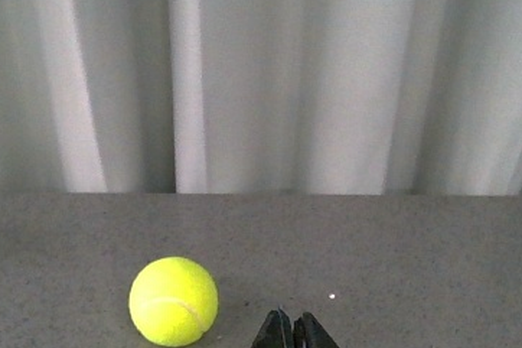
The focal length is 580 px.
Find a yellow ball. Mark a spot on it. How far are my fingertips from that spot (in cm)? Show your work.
Where the fingertips would meet: pixel (276, 328), depth ≈ 10.0 cm
Yellow ball: pixel (175, 293), depth ≈ 41.6 cm
Ahead = object depth − fingertip depth = 41.6 − 10.0 = 31.6 cm
Right of the fingertips ≈ -4.8 cm
Down from the fingertips ≈ 4.6 cm
Distance = √(ahead² + right² + down²) = √(31.6² + (-4.8)² + 4.6²) = 32.3 cm
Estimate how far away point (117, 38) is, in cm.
55.3
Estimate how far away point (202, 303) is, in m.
0.423
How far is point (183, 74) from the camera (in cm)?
56.4
